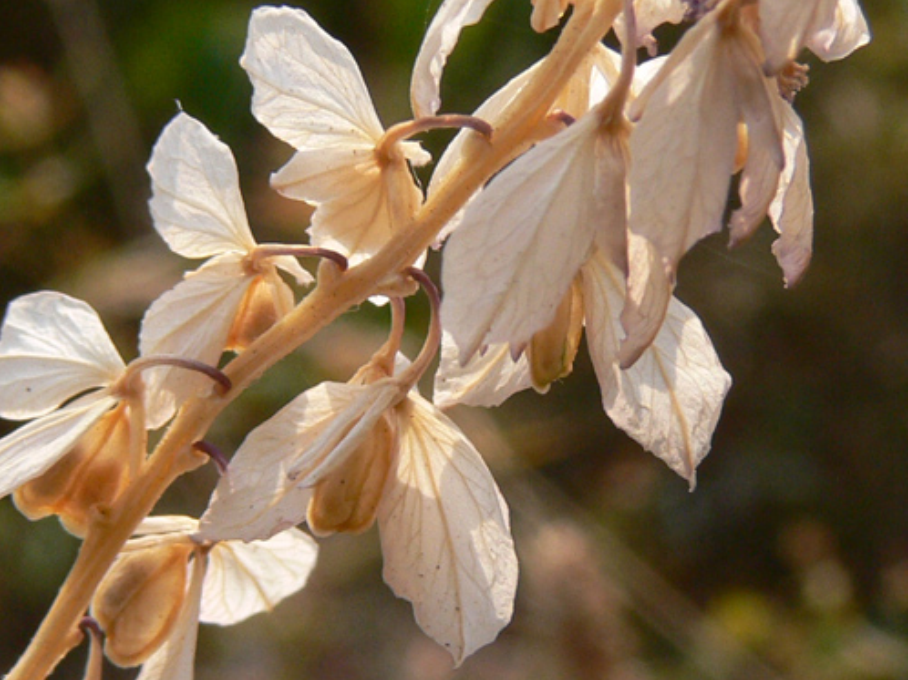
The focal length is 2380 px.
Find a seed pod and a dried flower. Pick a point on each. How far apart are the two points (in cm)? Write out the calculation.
Seed pod: pixel (141, 598), depth ≈ 10.9 cm
Dried flower: pixel (387, 487), depth ≈ 10.9 cm
Gap in the image plane ≈ 1.2 cm
Depth gap = 10.9 - 10.9 = 0.0 cm
Total distance = sqrt(gap in the image plane^2 + depth gap^2) = sqrt(1.2^2 + 0.0^2) = 1.2 cm
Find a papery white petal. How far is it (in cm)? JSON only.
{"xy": [691, 157], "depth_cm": 9.8}
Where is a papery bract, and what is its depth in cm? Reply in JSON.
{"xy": [41, 394], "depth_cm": 11.3}
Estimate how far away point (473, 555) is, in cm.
10.9
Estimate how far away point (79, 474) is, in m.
0.108
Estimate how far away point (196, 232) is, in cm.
11.2
